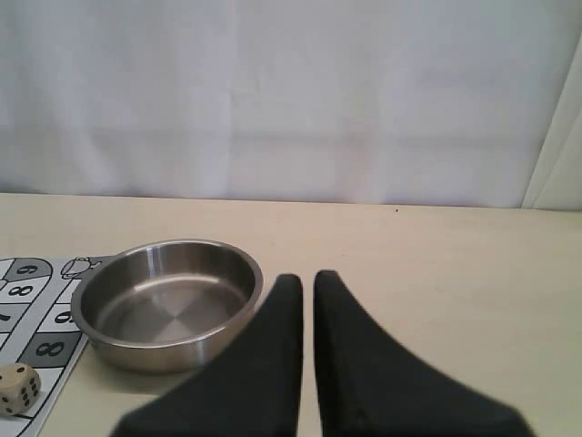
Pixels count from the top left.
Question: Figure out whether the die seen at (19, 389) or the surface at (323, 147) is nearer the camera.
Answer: die seen at (19, 389)

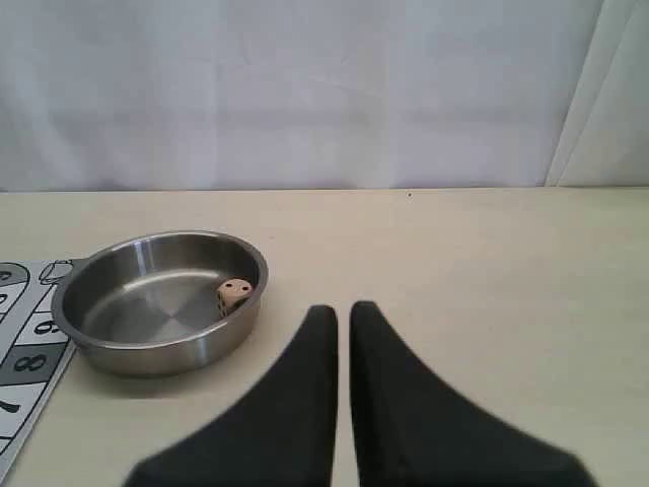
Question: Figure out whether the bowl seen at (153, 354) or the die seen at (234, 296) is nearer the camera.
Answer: bowl

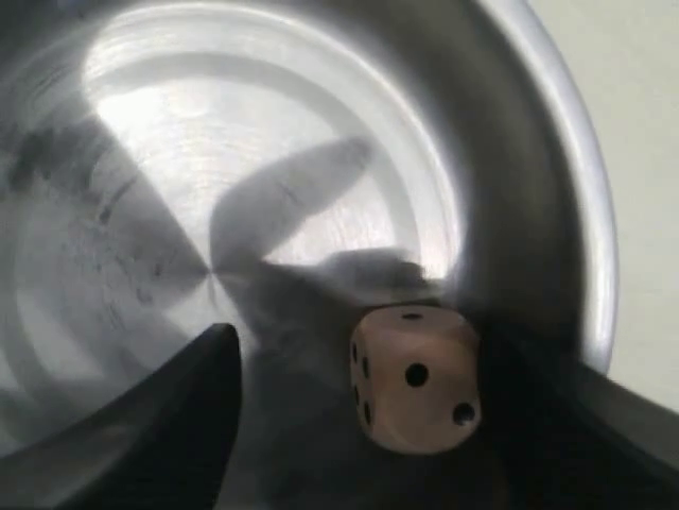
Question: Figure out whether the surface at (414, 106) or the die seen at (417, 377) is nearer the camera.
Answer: die seen at (417, 377)

